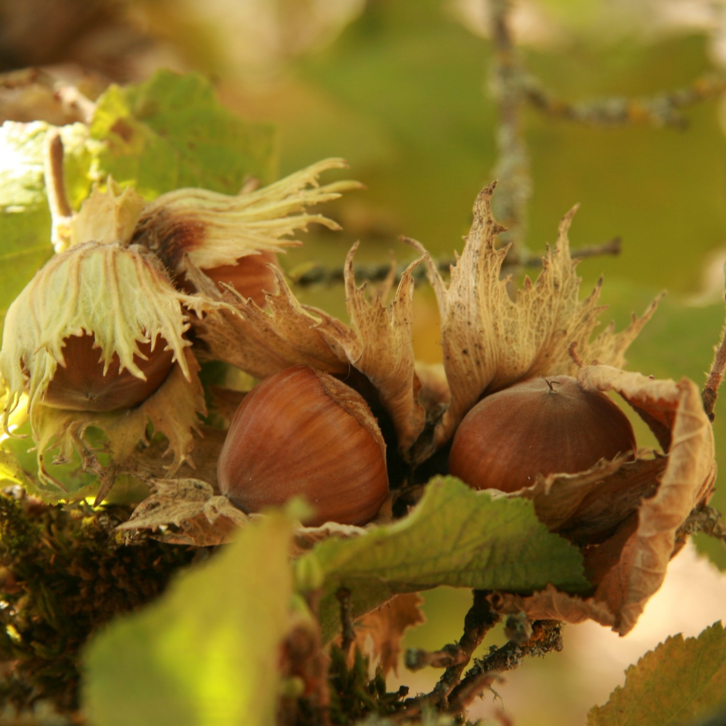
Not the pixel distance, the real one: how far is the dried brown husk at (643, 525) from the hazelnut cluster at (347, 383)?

35 mm

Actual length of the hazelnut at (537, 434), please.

18 mm

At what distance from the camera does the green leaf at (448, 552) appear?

113 mm

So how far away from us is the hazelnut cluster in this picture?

128 mm

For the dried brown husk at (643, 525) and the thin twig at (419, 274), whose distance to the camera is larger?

The thin twig

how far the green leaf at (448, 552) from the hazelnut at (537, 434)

15 mm

